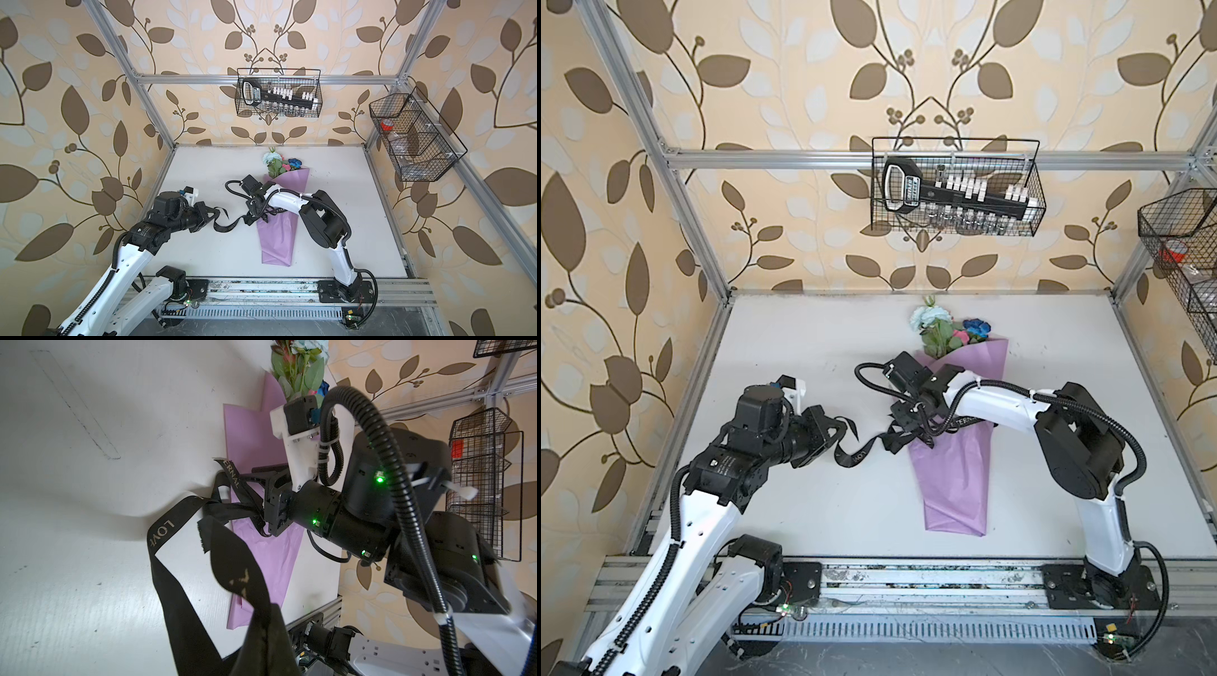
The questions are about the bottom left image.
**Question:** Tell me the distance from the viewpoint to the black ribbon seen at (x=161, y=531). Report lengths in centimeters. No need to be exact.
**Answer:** I'd say 22 centimeters.

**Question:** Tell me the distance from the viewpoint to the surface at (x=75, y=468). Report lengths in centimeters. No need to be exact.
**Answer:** I'd say 17 centimeters.

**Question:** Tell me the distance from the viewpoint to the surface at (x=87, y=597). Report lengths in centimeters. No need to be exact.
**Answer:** I'd say 18 centimeters.

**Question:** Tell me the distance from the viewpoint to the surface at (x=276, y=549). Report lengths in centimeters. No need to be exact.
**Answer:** I'd say 40 centimeters.

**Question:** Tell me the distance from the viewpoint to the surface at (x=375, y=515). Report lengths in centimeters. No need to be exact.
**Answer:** I'd say 16 centimeters.

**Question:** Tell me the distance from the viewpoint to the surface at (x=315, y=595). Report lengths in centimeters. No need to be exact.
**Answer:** I'd say 58 centimeters.

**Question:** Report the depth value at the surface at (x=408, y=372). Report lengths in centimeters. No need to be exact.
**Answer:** The depth is 60 centimeters.

